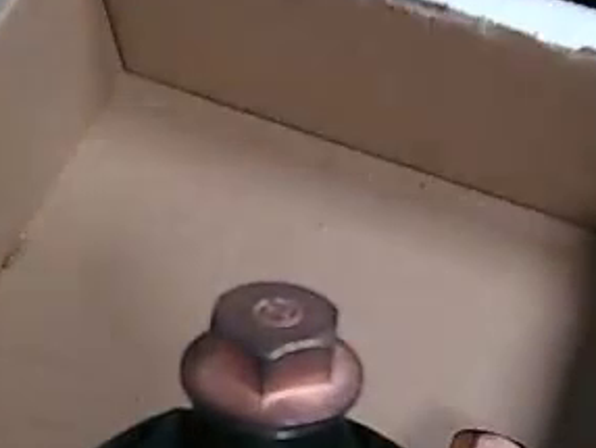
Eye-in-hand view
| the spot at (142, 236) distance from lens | 0.236 m. |
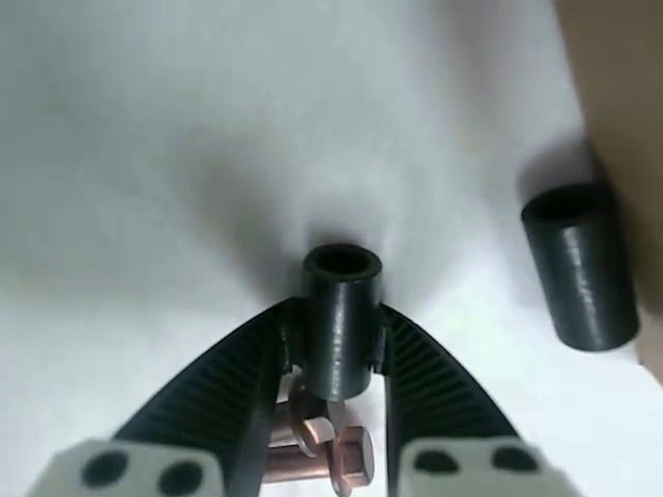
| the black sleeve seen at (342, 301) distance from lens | 0.120 m. |
